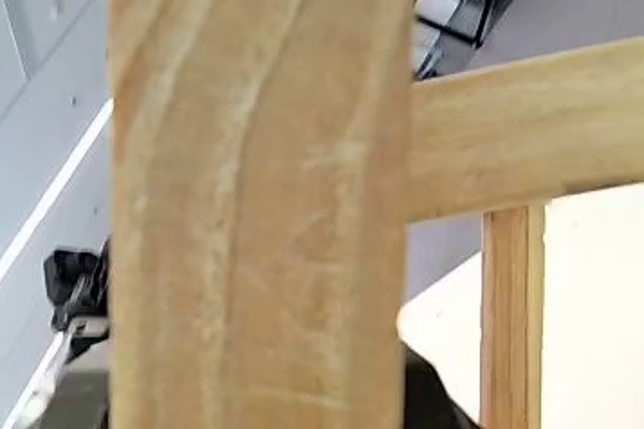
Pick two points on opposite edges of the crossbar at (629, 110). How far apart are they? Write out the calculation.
True size: about 2.5 cm
Endpoints: (617, 41), (642, 181)
Size in pixels = sqrt((642 - 617)^2 + (181 - 41)^2) = 142 px
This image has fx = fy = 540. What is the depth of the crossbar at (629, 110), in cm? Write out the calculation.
Distance from the camera = focal length * true size / size in pixels = 540 * 2.5 / 142 = 9.5 cm
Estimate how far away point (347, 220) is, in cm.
6.1
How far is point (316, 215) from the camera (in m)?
0.061
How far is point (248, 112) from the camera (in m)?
0.060
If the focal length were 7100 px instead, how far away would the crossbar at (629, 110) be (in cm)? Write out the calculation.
Distance from the camera = focal length * true size / size in pixels = 7100 * 2.5 / 142 = 125.0 cm
